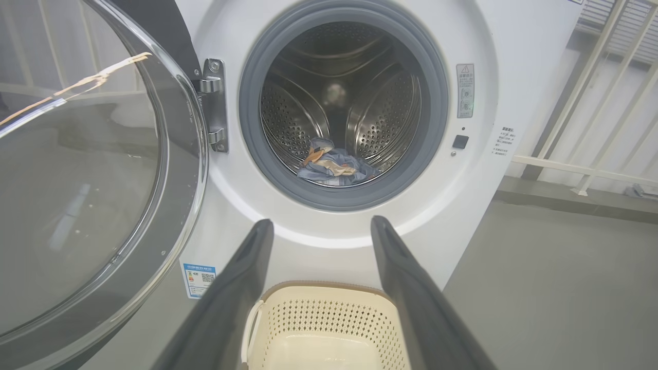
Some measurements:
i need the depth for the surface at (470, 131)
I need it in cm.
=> 39 centimeters from the camera.
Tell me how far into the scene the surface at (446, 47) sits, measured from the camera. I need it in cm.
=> Roughly 33 centimeters.
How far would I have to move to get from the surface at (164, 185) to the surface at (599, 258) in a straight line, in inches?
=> Somewhere around 55 inches.
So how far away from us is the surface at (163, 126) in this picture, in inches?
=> It's 10 inches away.
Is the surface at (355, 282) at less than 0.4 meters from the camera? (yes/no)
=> no
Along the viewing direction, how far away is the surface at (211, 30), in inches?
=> Depth: 12 inches.
